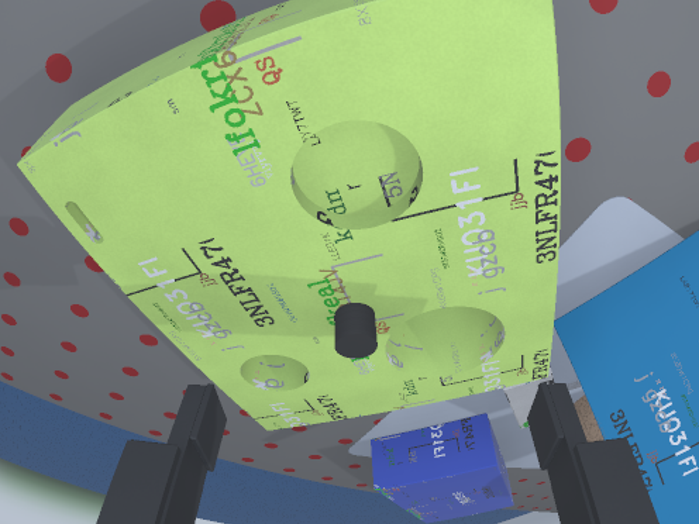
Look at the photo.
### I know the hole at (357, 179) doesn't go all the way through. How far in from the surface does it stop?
0.6 cm.

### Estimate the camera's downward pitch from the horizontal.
46°.

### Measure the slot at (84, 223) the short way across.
0.5 cm.

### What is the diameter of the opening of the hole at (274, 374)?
2.9 cm.

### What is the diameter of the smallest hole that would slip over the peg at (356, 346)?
1.4 cm.

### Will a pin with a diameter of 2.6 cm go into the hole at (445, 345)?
Yes.

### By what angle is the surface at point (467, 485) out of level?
0°.

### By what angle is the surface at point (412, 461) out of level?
90°.

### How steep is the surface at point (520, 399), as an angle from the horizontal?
0°.

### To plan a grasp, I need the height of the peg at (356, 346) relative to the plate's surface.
1.3 cm.

